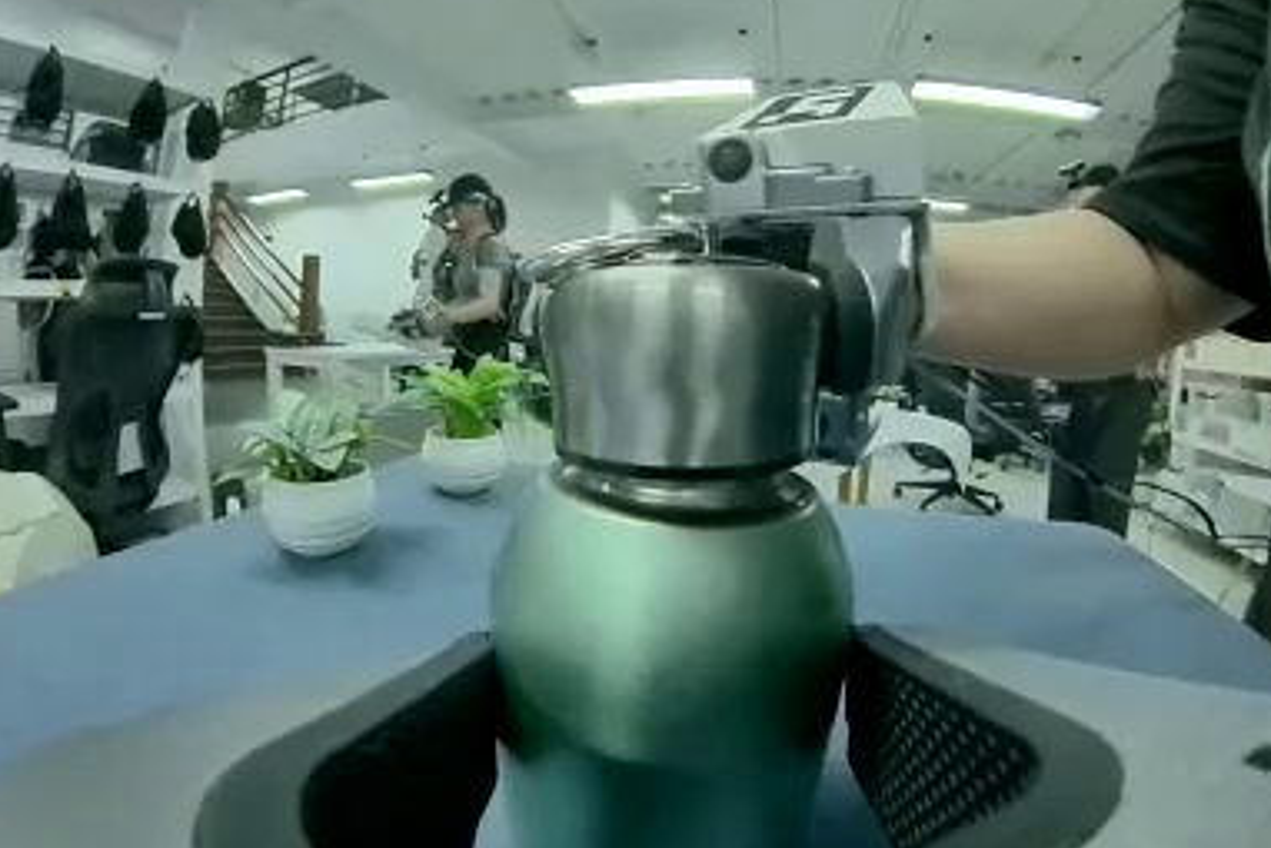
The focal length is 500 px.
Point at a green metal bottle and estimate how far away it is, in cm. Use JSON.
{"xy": [677, 680], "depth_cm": 7.5}
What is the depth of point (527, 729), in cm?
8.2
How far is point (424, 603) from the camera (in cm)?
20.6
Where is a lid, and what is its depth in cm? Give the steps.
Location: (677, 364)
Edge pixels: (683, 261), (683, 477)
Apparent size = 477 − 261 = 216 px
Real size ≈ 3.5 cm
Distance from the camera = focal length × real size ÷ apparent size = 500 × 3.5 ÷ 216 = 8.1 cm
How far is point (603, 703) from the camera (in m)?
0.076
